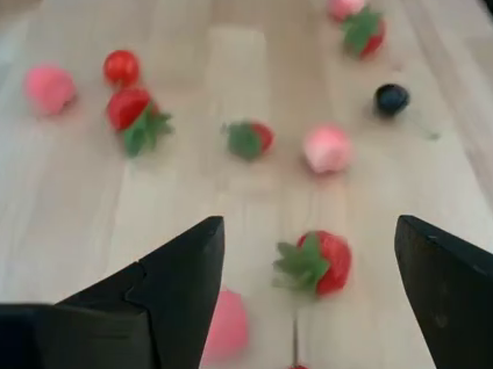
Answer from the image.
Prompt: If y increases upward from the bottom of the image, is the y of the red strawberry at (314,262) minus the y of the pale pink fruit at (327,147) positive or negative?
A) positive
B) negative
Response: B

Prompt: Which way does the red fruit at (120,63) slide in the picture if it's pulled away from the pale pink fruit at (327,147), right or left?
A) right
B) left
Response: B

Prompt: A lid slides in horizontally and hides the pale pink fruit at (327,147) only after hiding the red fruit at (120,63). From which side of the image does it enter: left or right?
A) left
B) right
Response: A

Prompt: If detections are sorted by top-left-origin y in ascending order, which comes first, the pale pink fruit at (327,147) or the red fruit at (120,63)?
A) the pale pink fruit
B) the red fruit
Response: B

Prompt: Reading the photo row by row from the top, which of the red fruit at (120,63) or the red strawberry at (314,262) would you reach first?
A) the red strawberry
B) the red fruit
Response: B

